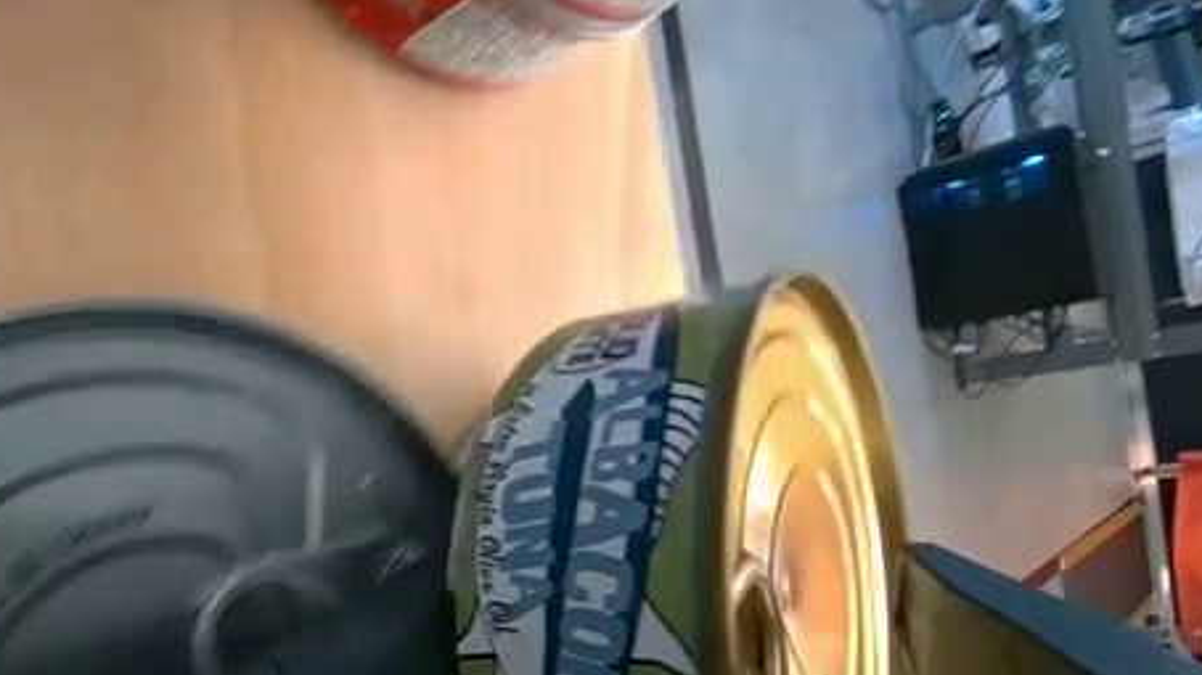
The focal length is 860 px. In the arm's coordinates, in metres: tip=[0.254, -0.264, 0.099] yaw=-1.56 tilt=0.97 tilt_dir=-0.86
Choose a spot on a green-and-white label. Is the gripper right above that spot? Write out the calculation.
Green-and-white label: at (684, 628)
Where the gripper would land: (424, 584)
Error right in the picture ≈ -0.025 m, after correcting for the viewing angle (in raw pixels, the point is right of the landing spot)
Error up in the picture ≈ -0.006 m
Picture right, in the arm's axes = (cos(yaw), sin(yaw)) = (cos(-1.56), sin(-1.56)) = (0.011, -1.000)
Picture up, in the arm's axes = (-sin(yaw), cos(yaw)) = (1.000, 0.011)
Move = error right * picture right + error up * picture up = -0.025 * (0.011, -1.000) + (-0.006) * (1.000, 0.011) = (-0.006, 0.025) m
Goal = tip + move = (0.254, -0.264) + (-0.006, 0.025) = (0.248, -0.239) m
Length of the move = sqrt((-0.006)^2 + 0.025^2) = 0.026 m
Lined up (within 0.02 m)? 0.026 >= 0.02, so no
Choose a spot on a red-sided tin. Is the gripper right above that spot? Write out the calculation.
Red-sided tin: at (480, 9)
Where the gripper would land: (424, 584)
Error right in the picture ≈ -0.011 m, after correcting for the viewing angle (in raw pixels, the point is right of the landing spot)
Error up in the picture ≈ 0.093 m
Picture right, in the arm's axes = (cos(yaw), sin(yaw)) = (cos(-1.56), sin(-1.56)) = (0.011, -1.000)
Picture up, in the arm's axes = (-sin(yaw), cos(yaw)) = (1.000, 0.011)
Move = error right * picture right + error up * picture up = -0.011 * (0.011, -1.000) + 0.093 * (1.000, 0.011) = (0.093, 0.012) m
Goal = tip + move = (0.254, -0.264) + (0.093, 0.012) = (0.347, -0.252) m
Length of the move = sqrt(0.093^2 + 0.012^2) = 0.094 m
Lined up (within 0.02 m)? 0.094 >= 0.02, so no
